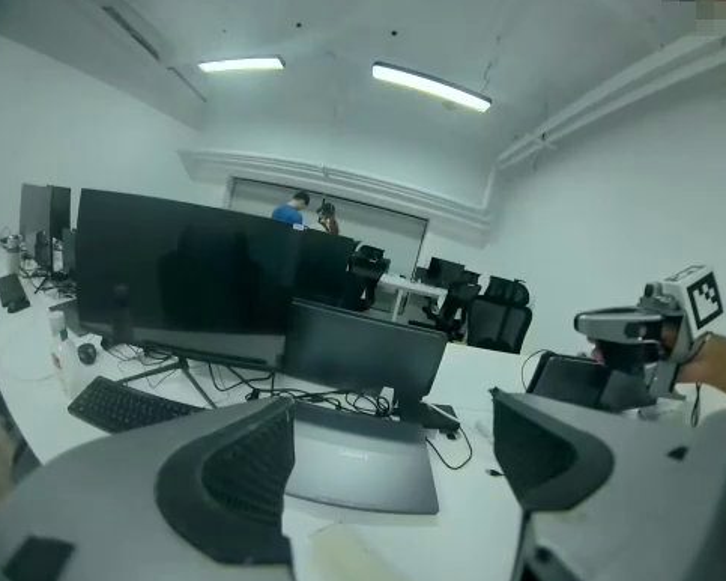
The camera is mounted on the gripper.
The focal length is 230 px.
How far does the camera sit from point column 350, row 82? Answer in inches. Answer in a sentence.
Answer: In this image, the depth of point column 350, row 82 is roughly 95.9 inches.
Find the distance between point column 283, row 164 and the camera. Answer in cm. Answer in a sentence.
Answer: From the lens, point column 283, row 164 is about 298.2 centimeters away.
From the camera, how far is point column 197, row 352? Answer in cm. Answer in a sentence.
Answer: Looking through the camera, point column 197, row 352 is about 50.8 centimeters away.
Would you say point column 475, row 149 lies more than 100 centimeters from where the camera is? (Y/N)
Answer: Y
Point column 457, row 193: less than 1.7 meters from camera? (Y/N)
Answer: N
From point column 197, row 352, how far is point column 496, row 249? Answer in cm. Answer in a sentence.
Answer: The distance from point column 197, row 352 to point column 496, row 249 is 349.3 centimeters.
